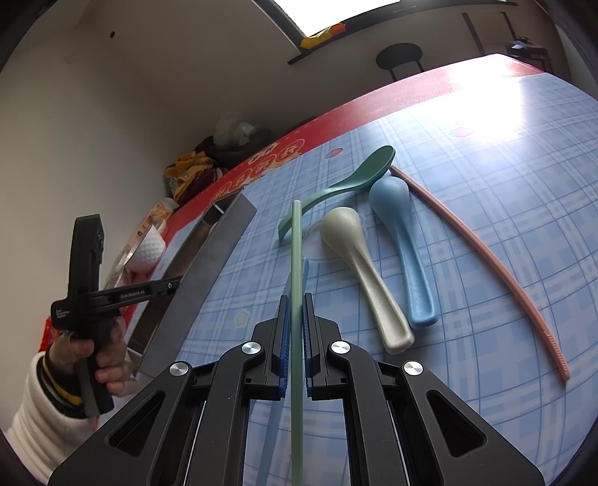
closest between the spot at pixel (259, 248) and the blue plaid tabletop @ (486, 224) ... the blue plaid tabletop @ (486, 224)
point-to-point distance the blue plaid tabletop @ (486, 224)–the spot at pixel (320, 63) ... 1197 millimeters
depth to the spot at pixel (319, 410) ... 109 millimeters
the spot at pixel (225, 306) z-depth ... 229 millimeters
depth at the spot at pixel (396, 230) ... 148 millimeters
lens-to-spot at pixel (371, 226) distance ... 179 millimeters
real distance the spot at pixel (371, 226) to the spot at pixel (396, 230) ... 32 millimeters
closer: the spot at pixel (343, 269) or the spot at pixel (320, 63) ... the spot at pixel (343, 269)
